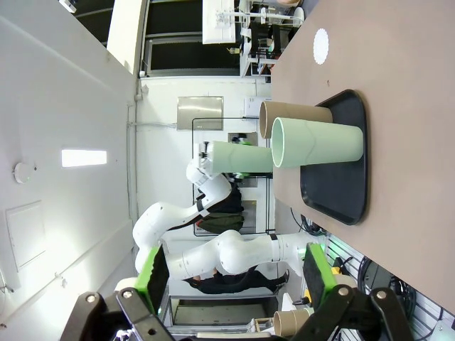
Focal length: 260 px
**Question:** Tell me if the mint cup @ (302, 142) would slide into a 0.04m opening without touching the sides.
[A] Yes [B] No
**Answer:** [B] No

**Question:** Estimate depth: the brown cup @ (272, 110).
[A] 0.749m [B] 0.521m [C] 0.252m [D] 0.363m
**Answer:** [B] 0.521m

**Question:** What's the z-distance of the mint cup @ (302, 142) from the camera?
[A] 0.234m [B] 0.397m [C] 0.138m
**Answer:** [B] 0.397m

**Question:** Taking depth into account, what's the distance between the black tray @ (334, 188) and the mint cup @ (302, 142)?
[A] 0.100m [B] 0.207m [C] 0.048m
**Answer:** [B] 0.207m

